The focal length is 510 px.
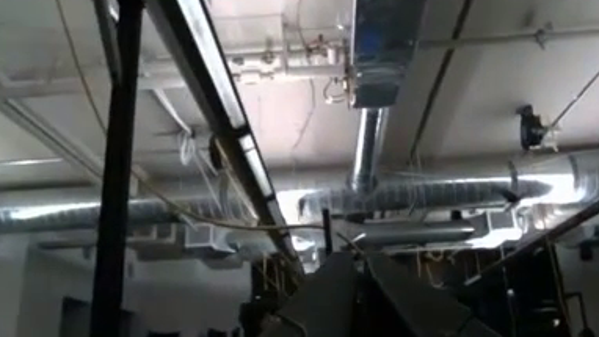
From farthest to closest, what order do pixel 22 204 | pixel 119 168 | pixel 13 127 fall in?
pixel 22 204 > pixel 13 127 > pixel 119 168

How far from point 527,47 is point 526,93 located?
529 mm

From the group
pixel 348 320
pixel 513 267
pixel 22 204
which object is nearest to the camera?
pixel 348 320

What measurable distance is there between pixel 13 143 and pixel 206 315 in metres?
2.704

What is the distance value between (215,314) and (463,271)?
2724mm

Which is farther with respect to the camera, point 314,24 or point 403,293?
point 314,24

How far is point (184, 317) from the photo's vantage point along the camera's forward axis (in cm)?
547.6

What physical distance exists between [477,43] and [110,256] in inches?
106.26

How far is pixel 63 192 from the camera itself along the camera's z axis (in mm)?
4296

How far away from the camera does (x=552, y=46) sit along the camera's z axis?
3.096 m

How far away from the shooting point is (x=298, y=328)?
0.229 ft

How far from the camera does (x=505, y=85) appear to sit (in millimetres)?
3433

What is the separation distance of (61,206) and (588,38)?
4.043 m

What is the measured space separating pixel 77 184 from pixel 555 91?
3.812 metres

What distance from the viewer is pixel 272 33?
9.586 ft

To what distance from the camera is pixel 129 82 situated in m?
0.901

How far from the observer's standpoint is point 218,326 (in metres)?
5.425

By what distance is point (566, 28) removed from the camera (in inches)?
116.71

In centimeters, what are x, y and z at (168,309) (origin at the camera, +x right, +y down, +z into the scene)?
(-142.1, 153.8, 552.3)

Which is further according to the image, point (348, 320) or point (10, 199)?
point (10, 199)

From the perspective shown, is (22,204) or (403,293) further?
(22,204)

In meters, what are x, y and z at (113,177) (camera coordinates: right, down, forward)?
(-0.307, 0.016, 0.850)

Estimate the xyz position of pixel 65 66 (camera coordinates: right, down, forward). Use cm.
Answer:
(-138.2, -59.9, 304.9)
